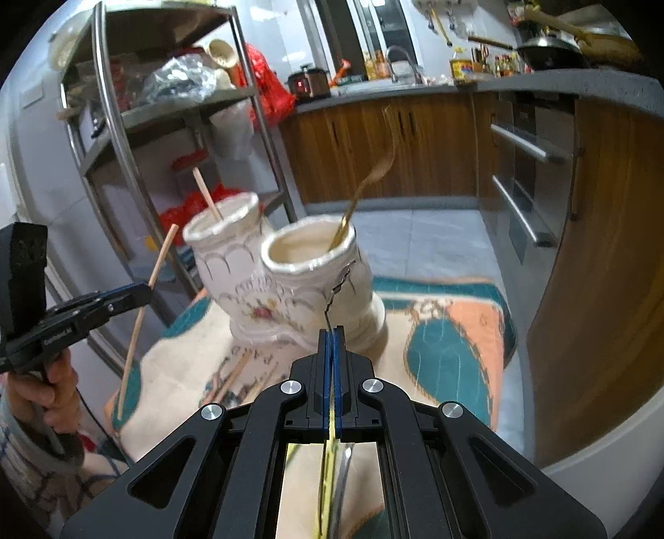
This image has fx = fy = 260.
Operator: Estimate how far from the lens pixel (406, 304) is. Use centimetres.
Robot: approx. 27.9 centimetres
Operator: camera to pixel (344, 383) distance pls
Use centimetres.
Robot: approx. 8.3 centimetres
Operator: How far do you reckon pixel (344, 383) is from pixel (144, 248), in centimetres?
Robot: approx. 87.6 centimetres
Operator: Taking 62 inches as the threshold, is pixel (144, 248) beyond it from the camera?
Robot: nope
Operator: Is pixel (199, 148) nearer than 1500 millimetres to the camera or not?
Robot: yep
